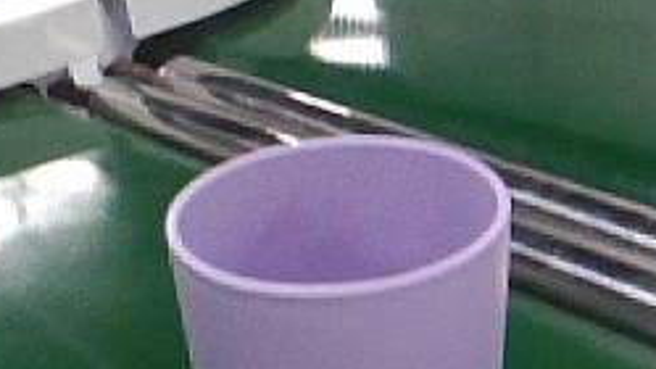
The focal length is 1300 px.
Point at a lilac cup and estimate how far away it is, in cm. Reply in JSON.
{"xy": [341, 322], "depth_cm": 25.9}
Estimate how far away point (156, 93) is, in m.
0.63
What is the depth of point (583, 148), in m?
0.56
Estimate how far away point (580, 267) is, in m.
0.47
